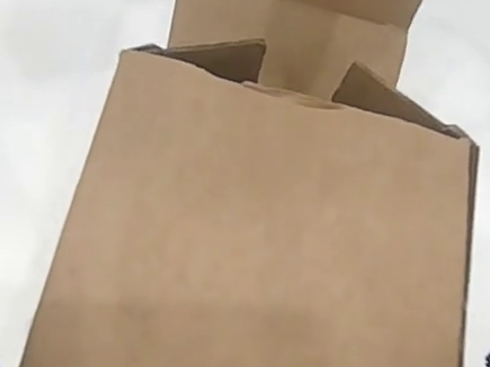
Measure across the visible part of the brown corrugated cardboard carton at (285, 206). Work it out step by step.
True size ≈ 8.3 cm
Edge pixels: (84, 171), (469, 239)
Apparent size = √((469 - 84)² + (239 - 171)²) = 391 px
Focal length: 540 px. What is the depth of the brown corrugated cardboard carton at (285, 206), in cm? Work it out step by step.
Depth = focal length × true size / apparent size = 540 × 8.3 / 391 = 11.5 cm
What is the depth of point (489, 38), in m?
0.244
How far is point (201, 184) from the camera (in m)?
0.114
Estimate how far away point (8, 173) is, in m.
0.188
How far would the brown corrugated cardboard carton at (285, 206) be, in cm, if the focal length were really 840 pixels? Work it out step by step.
Depth = focal length × true size / apparent size = 840 × 8.3 / 391 = 17.8 cm
